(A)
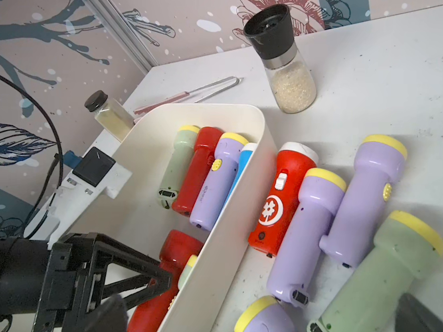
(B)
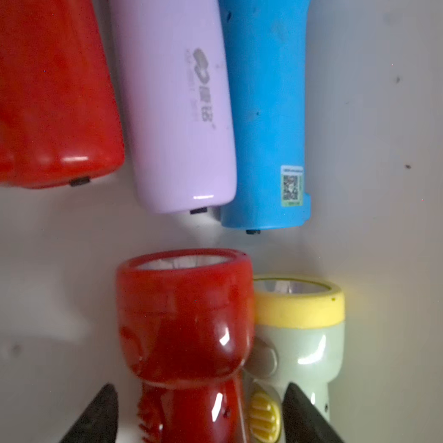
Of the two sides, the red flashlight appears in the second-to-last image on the right.
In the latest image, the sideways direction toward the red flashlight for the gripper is left.
